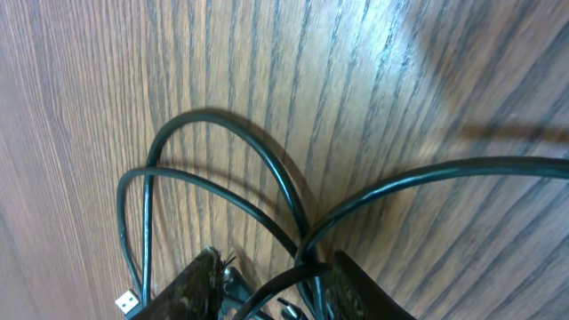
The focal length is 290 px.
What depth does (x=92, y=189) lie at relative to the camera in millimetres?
201

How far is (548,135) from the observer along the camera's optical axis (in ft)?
0.247

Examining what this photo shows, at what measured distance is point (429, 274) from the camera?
104 millimetres

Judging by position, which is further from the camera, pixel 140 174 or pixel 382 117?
pixel 140 174

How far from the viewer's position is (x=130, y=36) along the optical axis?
0.439ft

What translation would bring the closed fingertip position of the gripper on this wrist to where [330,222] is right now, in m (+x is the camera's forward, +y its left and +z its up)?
(0.014, -0.018, 0.011)

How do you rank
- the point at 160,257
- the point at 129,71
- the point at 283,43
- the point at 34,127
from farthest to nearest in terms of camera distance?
the point at 34,127, the point at 160,257, the point at 129,71, the point at 283,43

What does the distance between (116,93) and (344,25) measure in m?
0.125

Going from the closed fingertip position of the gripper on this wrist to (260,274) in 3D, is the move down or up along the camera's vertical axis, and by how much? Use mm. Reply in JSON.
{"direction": "down", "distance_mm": 24}

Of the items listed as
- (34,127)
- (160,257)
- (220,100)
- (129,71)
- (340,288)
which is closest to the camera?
(340,288)

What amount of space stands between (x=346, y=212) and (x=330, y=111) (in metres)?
0.037

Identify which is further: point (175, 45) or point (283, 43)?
point (175, 45)

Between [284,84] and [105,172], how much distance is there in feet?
0.472

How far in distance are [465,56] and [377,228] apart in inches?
2.49

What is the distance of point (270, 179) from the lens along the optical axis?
0.123 metres

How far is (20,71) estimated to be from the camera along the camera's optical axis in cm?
19.2

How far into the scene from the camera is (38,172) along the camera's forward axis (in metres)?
0.235

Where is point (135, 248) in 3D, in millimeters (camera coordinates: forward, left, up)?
(200, 102, -63)

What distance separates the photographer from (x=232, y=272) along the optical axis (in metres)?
0.155

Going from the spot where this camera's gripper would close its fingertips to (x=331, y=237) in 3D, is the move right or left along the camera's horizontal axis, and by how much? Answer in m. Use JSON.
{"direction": "right", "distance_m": 0.020}

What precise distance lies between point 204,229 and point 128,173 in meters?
0.056

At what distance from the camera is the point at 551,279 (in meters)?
0.087

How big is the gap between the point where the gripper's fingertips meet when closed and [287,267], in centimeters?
4.5

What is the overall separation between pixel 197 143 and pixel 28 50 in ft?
0.456

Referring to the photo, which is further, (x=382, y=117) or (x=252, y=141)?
(x=252, y=141)

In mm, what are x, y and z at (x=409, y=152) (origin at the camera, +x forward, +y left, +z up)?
(93, -41, 2)

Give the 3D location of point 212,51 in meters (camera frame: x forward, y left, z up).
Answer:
(0.115, 0.028, 0.043)
